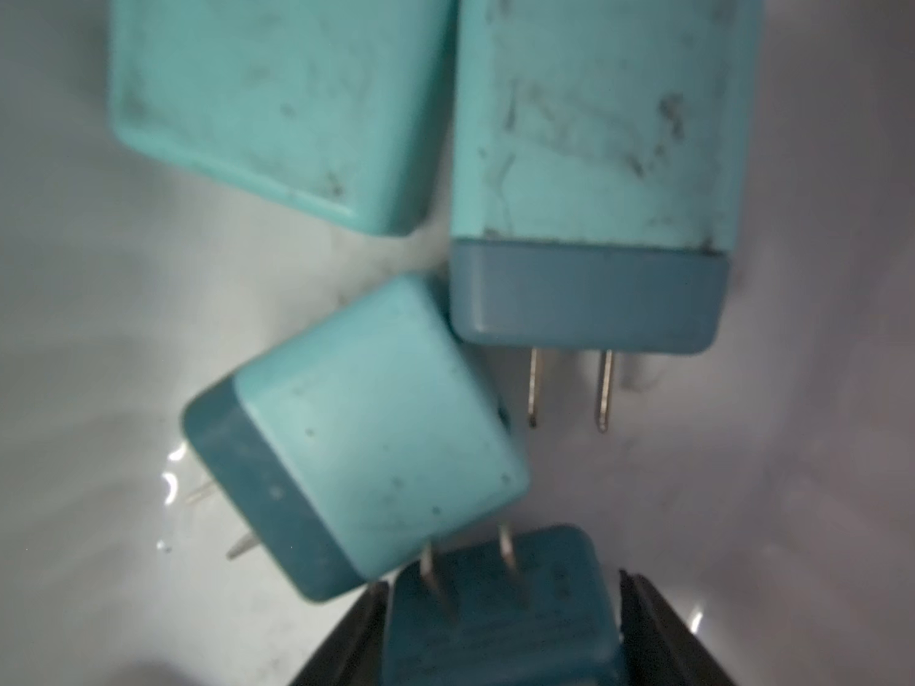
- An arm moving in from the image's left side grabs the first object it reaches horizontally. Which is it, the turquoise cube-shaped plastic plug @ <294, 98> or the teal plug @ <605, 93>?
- the turquoise cube-shaped plastic plug
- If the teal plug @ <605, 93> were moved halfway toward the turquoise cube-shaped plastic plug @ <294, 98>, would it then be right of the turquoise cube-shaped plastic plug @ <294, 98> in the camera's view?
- yes
